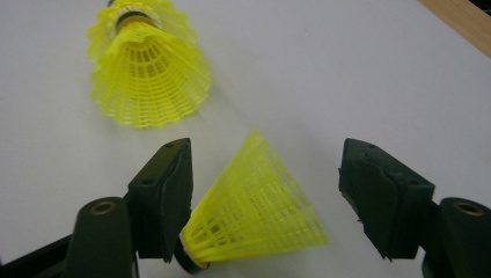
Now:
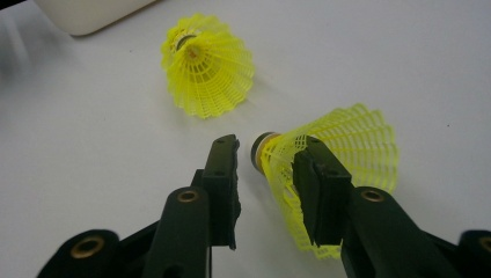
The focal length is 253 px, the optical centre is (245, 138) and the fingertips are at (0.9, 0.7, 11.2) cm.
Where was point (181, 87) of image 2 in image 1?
[115, 80]
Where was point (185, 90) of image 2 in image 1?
[121, 86]
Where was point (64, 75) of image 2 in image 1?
out of view
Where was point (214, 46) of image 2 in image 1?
[167, 36]
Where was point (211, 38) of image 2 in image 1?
[164, 24]
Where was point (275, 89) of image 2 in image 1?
[232, 102]
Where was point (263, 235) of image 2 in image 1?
out of view
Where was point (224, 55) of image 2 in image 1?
[177, 50]
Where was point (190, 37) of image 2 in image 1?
[137, 15]
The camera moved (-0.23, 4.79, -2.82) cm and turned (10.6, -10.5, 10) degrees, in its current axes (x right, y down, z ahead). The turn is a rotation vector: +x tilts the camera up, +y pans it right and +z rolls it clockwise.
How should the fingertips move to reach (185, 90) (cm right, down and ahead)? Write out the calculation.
In image 1: (121, 86)
Lens distortion: small
With the camera's turn undone = (121, 86) rotated by (-10.6, 10.5, -10) degrees = (173, 152)
Shift in y = 152 − 90 = 62 px
Pixels from centre = 152 − 138 = 14 px
Depth = (focal length × move down − pixels from centre × move ahead) / shift = (253 × 4.79 − 14 × (-2.82)) / 62 = (1211.87 − (-39.48)) / 62 = 1251.35 / 62 = 20.2 cm
Right of the camera = (x − centre x) × depth / focal length = (185 − 245) × 20.2 / 253 = -4.8 cm
Down from the camera = (y − centre y) × depth / focal length = (90 − 138) × 20.2 / 253 = -3.8 cm
Offset = (right, down, depth) − fingertips = (-4.8, -3.8, 20.2) − (0.9, 0.7, 11.2) = (-5.7, -4.5, 9.0) cm
Would closing now pinch that exact spot? no
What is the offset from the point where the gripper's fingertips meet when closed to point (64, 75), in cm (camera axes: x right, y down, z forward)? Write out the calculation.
In image 1: out of view, so can't triangulate
Estimated depth ≈ 26.4 cm
Right of the camera ≈ -19.1 cm
Down from the camera ≈ -6.6 cm
Offset = (right, down, depth) − fingertips = (-19.1, -6.6, 26.4) − (0.9, 0.7, 11.2) = (-20.0, -7.3, 15.2) cm
Would closing now pinch that exact spot? no
